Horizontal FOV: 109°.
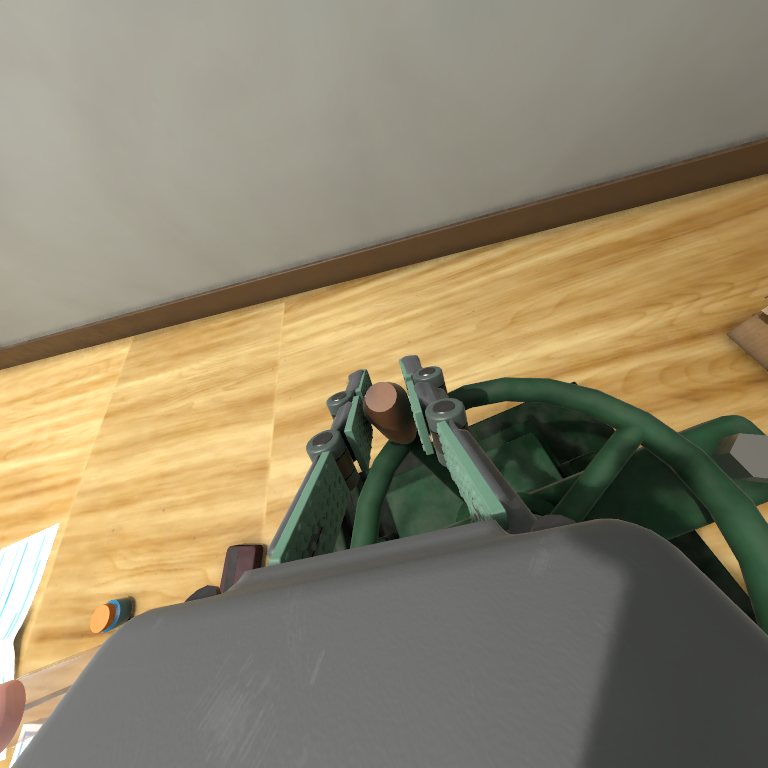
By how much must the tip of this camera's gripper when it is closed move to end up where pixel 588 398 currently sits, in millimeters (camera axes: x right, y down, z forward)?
(131, 4, 8)

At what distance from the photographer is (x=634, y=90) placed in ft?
1.516

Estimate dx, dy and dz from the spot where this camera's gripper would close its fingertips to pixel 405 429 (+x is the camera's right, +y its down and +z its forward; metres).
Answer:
(0.009, 0.021, -0.017)

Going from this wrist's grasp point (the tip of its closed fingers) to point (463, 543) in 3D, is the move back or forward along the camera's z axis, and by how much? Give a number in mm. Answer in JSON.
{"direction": "back", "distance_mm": 124}

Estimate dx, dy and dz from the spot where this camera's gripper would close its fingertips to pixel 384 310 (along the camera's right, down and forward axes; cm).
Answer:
(-0.1, -19.1, 52.1)

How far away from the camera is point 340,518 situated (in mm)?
104

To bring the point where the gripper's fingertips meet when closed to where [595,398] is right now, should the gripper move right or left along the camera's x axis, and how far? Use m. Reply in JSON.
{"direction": "right", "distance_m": 0.134}

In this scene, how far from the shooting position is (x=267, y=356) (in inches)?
28.34

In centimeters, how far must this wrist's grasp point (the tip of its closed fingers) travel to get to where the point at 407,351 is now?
46.6

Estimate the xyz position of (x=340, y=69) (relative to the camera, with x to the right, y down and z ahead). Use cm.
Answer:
(-6.5, -47.3, 41.1)

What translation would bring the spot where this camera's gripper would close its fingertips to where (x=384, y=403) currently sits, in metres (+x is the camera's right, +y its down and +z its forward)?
(-0.002, 0.004, -0.038)

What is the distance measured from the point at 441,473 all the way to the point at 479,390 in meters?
0.065

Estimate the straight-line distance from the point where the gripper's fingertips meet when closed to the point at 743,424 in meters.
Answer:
0.254

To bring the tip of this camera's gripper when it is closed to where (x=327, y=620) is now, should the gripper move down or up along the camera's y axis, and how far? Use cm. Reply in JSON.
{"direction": "down", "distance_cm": 2.8}

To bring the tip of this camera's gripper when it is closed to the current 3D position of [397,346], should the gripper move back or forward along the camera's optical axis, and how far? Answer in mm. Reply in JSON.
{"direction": "forward", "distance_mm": 468}

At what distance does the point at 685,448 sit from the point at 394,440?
0.166 m

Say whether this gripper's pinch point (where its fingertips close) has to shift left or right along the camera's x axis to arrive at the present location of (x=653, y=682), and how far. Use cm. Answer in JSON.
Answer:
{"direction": "right", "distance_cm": 2.2}

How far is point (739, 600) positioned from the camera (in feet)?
1.066

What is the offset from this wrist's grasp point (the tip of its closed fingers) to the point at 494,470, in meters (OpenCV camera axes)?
(0.031, 0.022, -0.086)
